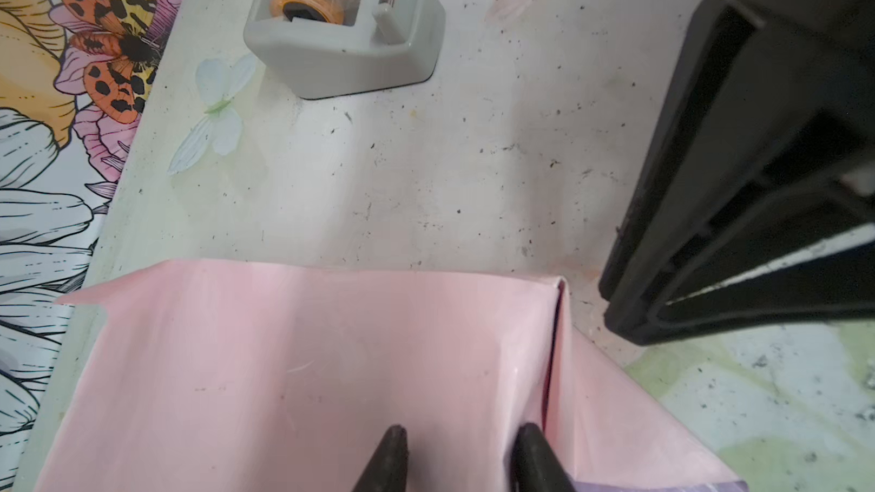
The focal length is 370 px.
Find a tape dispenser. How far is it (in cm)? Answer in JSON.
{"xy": [345, 32], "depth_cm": 21.4}
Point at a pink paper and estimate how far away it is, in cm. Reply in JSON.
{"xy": [255, 370], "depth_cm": 12.1}
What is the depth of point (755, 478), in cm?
12.7
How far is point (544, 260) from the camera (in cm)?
17.3
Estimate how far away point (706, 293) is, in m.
0.097
